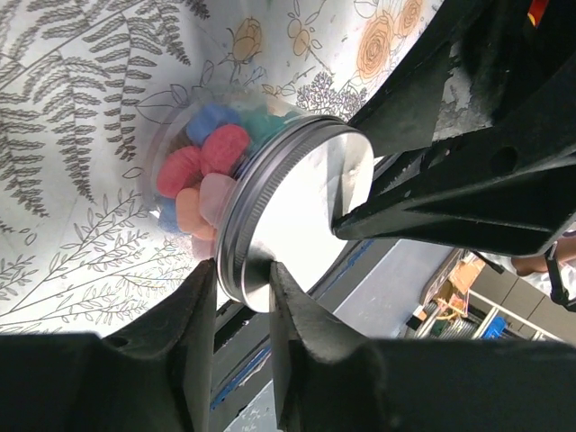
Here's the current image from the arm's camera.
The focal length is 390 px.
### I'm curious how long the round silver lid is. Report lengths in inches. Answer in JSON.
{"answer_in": 3.0}

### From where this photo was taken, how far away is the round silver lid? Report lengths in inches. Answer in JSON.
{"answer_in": 5.4}

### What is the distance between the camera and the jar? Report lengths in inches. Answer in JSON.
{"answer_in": 5.1}

